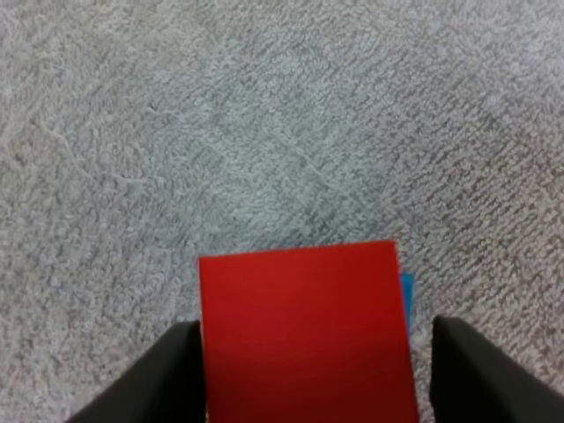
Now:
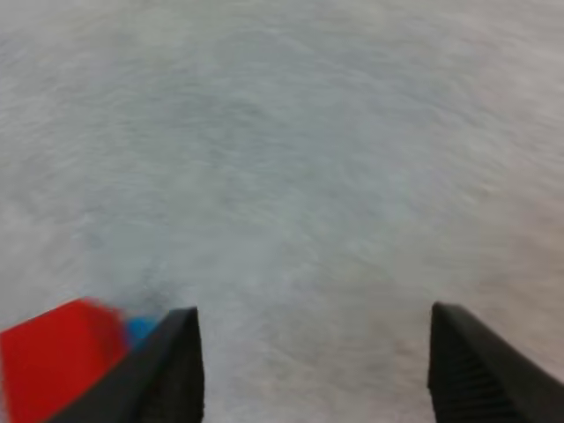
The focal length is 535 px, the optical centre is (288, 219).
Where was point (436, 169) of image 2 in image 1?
out of view
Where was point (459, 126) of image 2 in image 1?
out of view
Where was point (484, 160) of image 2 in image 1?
out of view
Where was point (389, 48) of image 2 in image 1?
out of view
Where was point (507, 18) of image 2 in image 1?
out of view
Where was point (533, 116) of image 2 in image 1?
out of view
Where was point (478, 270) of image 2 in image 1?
out of view
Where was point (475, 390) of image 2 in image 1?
on the gripper
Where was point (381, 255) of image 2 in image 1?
out of view
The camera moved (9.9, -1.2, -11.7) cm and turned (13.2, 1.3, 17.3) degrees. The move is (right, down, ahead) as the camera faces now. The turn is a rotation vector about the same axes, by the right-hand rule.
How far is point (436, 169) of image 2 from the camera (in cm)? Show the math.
Match in image 1: out of view, so can't triangulate
Depth by eye: about 29.1 cm
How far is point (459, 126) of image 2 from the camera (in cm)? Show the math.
Match in image 1: out of view, so can't triangulate
Depth by eye: about 29.8 cm
